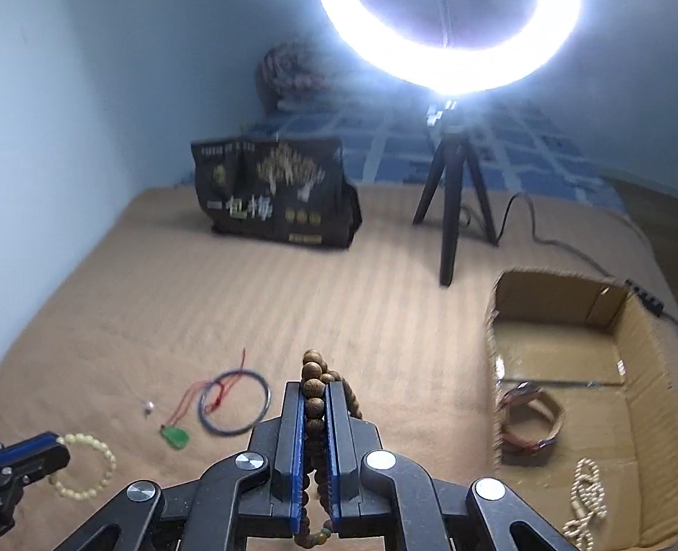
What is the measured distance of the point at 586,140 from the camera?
4.263 ft

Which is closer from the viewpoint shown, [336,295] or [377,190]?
[336,295]

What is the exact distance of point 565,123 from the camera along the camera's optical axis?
1.29 metres

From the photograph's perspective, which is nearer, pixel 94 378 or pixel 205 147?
pixel 94 378

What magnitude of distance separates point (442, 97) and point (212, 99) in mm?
753

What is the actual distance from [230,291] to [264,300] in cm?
5.2

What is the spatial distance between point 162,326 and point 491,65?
0.46 metres

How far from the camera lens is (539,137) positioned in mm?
849

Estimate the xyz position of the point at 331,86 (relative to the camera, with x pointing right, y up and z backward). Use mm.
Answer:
(-15, 613, -1025)

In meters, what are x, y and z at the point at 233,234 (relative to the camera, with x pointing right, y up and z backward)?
(-0.159, 0.065, -0.517)

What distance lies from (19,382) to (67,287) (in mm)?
195

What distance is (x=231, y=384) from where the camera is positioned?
31.2cm

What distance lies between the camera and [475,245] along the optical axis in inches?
17.66

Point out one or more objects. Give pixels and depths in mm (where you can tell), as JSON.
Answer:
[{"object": "white bead strand", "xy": [584, 504]}, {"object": "long brown wooden bead strand", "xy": [314, 378]}, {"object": "open cardboard box", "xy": [657, 361]}, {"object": "black printed bag", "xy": [275, 196], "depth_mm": 459}, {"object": "tan blanket", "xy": [377, 322], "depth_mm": 360}, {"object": "tripod", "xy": [451, 218], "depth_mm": 379}]

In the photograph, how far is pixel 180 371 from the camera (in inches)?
12.84

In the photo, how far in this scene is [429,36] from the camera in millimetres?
285

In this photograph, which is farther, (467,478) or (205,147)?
(205,147)

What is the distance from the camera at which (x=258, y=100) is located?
3.557ft
